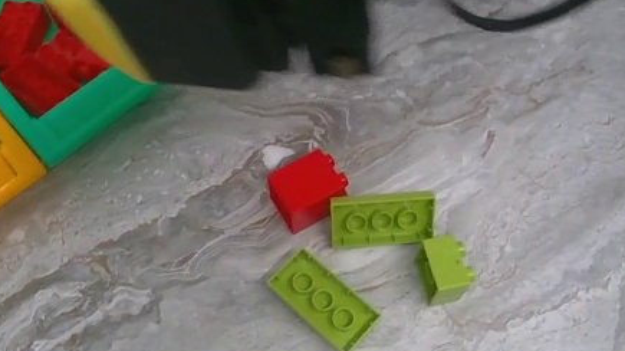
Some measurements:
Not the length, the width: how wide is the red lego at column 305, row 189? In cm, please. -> About 4.6 cm, judging by the image.
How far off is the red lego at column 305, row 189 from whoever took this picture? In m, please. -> 0.345 m, roughly.
